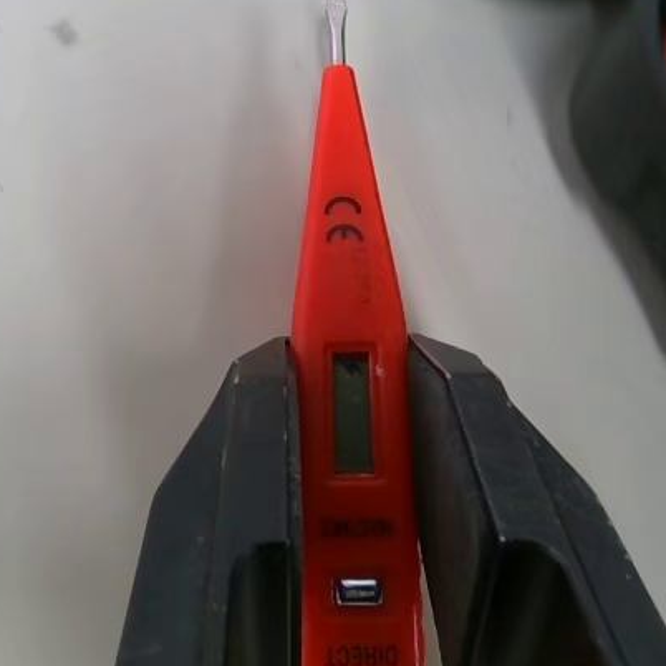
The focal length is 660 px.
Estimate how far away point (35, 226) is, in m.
0.109
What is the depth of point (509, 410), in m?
0.074
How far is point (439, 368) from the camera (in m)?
0.081
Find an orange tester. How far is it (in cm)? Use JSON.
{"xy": [348, 408], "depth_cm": 8.6}
